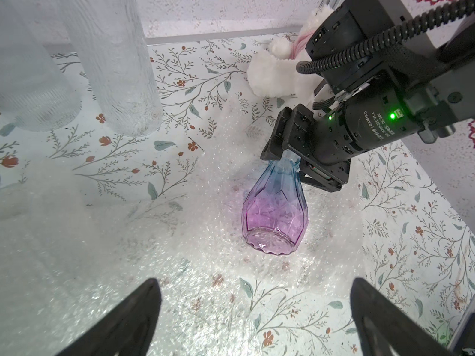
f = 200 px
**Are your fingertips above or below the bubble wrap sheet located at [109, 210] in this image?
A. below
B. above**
A.

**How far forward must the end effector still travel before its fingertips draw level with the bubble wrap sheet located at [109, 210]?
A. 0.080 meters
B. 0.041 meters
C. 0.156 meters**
C.

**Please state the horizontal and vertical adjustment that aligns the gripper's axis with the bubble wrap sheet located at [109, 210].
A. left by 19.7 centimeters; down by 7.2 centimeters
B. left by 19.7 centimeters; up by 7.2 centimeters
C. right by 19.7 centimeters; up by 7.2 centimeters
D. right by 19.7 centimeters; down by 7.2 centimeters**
A.

